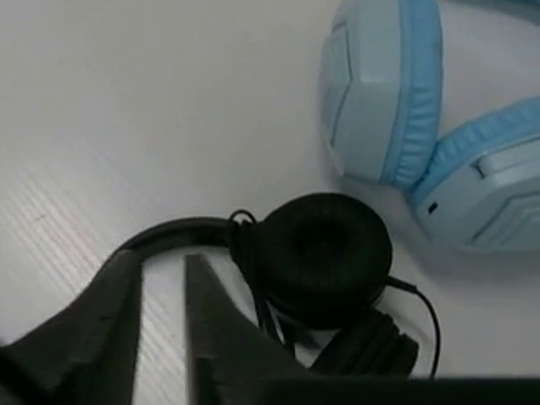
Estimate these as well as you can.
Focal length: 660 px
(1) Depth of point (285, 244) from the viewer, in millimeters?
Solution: Roughly 332 mm.
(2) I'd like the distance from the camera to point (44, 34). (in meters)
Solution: I'd say 0.43 m.
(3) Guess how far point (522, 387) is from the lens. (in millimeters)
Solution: Roughly 37 mm.
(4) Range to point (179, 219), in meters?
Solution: Looks like 0.38 m.
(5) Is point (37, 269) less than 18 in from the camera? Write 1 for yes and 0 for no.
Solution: 1
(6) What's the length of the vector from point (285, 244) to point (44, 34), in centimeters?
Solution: Best guess: 23 cm.
